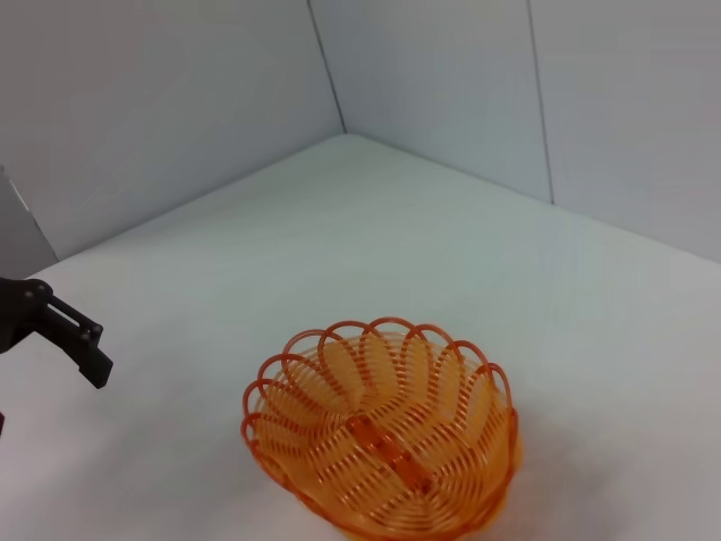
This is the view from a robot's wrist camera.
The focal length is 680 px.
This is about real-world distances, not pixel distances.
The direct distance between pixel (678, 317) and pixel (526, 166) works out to 9 inches.
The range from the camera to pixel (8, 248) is 35 inches.
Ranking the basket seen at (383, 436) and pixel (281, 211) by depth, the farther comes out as pixel (281, 211).
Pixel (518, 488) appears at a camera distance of 14 inches.
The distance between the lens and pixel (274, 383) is 17 inches.
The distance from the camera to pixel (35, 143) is 30 inches.
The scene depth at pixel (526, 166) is 24 inches.
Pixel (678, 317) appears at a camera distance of 17 inches.
